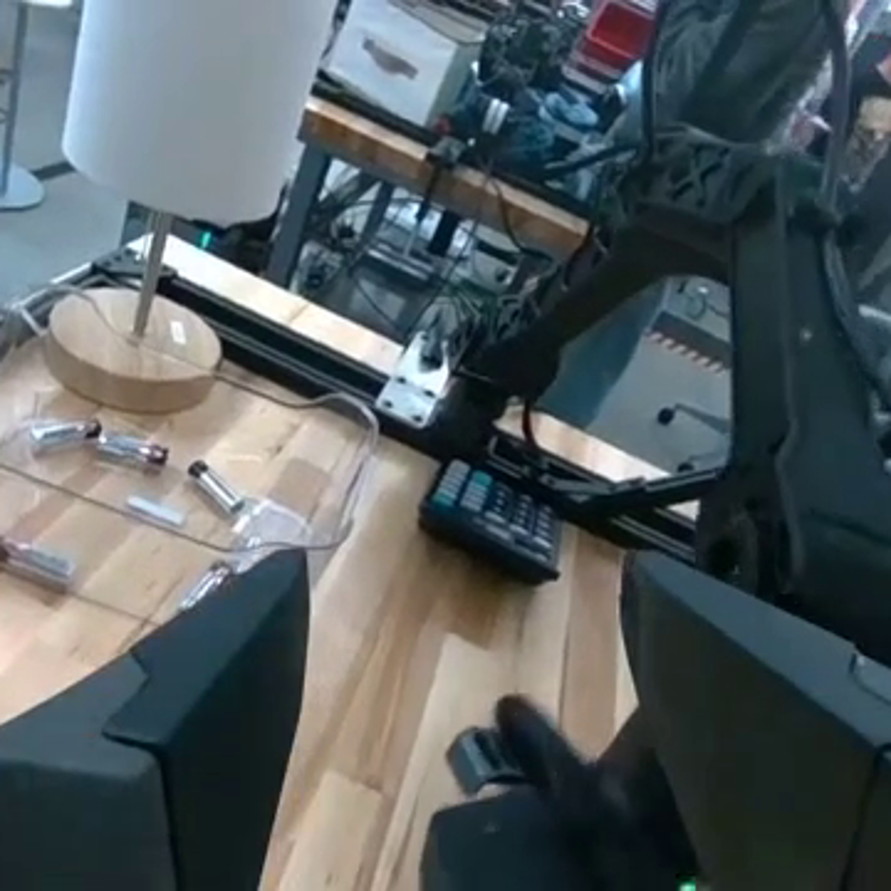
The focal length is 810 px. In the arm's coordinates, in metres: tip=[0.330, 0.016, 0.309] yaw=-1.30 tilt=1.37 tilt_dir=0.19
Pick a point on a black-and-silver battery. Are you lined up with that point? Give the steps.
Black-and-silver battery: at (43, 568)
Going straight down, the gripper lands: below the picture
Error right in the picture ≈ -0.131 m
Error up in the picture ≈ 0.290 m
Picture right, in the arm's axes = (cos(yaw), sin(yaw)) = (cos(-1.30), sin(-1.30)) = (0.267, -0.964)
Picture up, in the arm's axes = (-sin(yaw), cos(yaw)) = (0.964, 0.267)
Move = error right × picture right + error up × picture up = -0.131 × (0.267, -0.964) + 0.290 × (0.964, 0.267) = (0.245, 0.204) m
Target = tip + move = (0.330, 0.016) + (0.245, 0.204) = (0.575, 0.220) m
Length of the move = √(0.245² + 0.204²) = 0.319 m
Lined up (within 0.02 m)? 0.319 ≥ 0.02, so no
